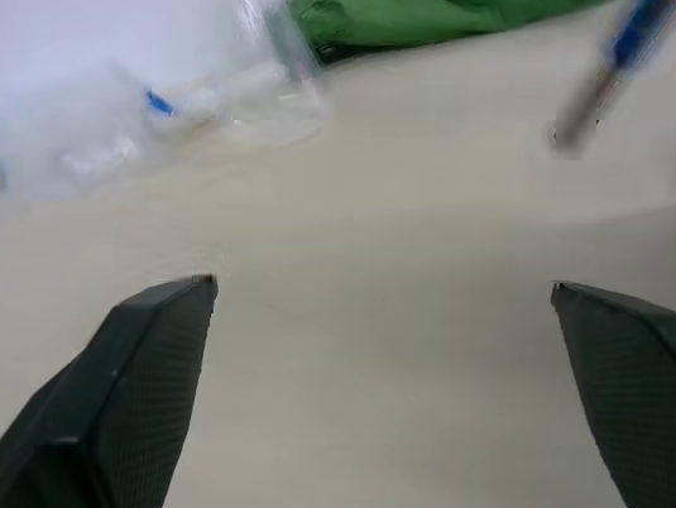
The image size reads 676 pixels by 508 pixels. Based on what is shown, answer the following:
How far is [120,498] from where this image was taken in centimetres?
6.3

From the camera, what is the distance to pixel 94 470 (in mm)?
58

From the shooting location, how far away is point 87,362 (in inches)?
2.55

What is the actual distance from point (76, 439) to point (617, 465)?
3.06 inches

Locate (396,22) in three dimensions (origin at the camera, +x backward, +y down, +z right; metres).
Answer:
(-0.568, -0.264, 0.066)

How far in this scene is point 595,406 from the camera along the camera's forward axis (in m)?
0.084

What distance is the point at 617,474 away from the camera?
0.251ft

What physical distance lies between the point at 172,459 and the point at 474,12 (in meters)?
0.613

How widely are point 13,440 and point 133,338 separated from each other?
1.8 centimetres

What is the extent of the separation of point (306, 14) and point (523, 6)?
0.801 feet

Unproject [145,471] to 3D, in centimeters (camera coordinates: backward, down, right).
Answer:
(-6.9, 3.0, -2.7)

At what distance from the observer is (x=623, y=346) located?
0.076 metres

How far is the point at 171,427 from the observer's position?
0.257ft

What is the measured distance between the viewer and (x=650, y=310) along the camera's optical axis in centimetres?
7.4

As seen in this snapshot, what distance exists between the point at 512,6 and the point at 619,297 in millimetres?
575

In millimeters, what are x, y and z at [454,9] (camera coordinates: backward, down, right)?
(-569, -281, 133)

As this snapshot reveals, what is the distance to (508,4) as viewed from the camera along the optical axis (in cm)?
56.0
